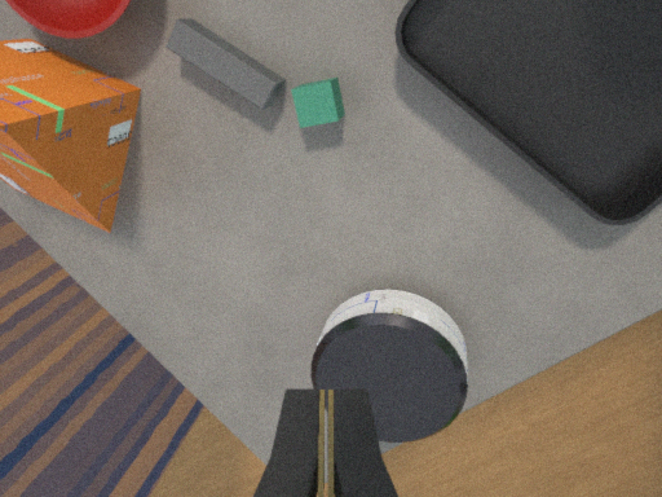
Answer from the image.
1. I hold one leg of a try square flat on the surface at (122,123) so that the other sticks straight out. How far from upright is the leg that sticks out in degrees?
90°
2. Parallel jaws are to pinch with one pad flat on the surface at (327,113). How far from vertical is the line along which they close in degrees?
0°
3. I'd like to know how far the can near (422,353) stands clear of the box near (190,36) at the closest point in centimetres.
11.2 cm
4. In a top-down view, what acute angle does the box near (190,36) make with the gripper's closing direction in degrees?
30°
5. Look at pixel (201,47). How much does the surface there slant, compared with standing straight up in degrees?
89°
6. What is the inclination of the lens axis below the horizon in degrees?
63°
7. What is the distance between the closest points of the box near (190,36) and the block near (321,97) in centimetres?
0.7 cm
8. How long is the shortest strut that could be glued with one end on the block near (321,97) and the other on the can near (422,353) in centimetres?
9.7 cm
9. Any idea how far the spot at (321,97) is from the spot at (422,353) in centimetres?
13.6 cm
